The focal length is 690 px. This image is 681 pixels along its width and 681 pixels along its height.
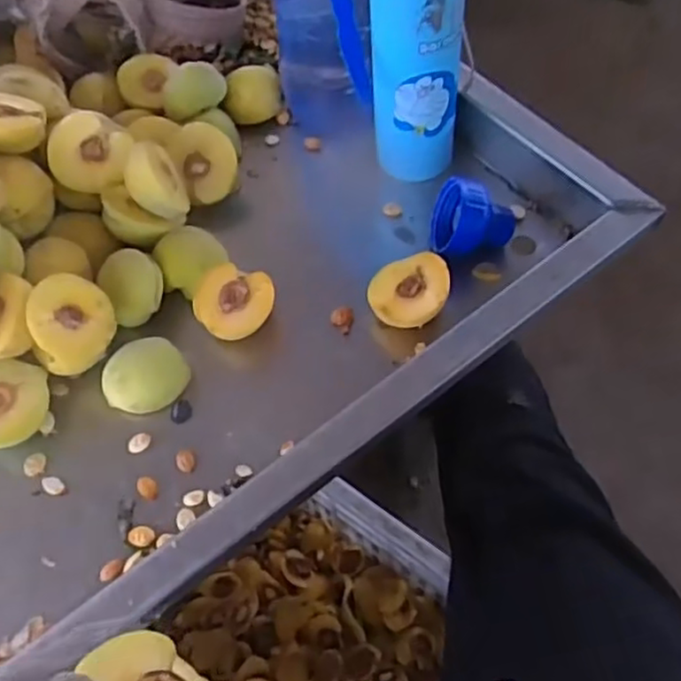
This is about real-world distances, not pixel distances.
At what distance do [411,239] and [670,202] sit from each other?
800mm

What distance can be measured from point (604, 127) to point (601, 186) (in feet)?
2.562

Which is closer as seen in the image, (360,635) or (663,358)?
(360,635)

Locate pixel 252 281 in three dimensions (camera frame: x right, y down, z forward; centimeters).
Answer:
(-6.7, -4.5, 52.9)

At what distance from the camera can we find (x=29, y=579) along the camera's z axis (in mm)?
445

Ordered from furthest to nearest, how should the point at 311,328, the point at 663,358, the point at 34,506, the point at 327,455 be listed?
the point at 663,358
the point at 311,328
the point at 34,506
the point at 327,455

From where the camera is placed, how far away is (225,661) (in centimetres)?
59.9

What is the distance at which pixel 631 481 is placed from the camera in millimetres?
891

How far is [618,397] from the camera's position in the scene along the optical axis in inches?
36.08

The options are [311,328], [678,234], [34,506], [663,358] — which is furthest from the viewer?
[678,234]

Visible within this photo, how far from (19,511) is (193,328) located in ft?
0.570

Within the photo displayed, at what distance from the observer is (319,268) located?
567mm

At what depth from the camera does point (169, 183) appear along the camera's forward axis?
0.547 metres

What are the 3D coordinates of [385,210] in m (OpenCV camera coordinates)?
(0.039, -0.111, 0.589)

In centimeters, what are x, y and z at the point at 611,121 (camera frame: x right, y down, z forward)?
(47.7, -38.4, 121.1)

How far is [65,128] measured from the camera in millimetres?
541

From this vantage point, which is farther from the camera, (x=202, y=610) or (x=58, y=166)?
(x=202, y=610)

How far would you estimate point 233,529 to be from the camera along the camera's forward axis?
1.308 ft

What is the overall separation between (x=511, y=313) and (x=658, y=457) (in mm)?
543

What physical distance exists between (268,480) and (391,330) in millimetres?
170

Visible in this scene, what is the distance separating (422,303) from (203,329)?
0.168 meters

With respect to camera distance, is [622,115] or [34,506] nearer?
[34,506]

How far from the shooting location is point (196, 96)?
62.5cm
